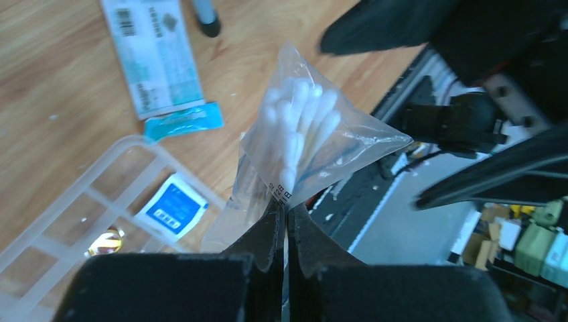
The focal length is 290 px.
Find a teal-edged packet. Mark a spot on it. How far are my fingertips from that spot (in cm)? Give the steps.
Where the fingertips would meet: at (286, 198), depth ≈ 14.9 cm
Teal-edged packet: at (199, 117), depth ≈ 27.0 cm
Forward = object depth - fingertip depth = 27.0 - 14.9 = 12.1 cm
Right of the fingertips ≈ -8.2 cm
Down from the fingertips ≈ -6.1 cm
Total distance = √(forward² + right² + down²) = √(12.1² + (-8.2)² + (-6.1)²) = 15.8 cm
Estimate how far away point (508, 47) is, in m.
0.140
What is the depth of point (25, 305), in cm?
21.1
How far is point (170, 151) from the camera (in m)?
0.263
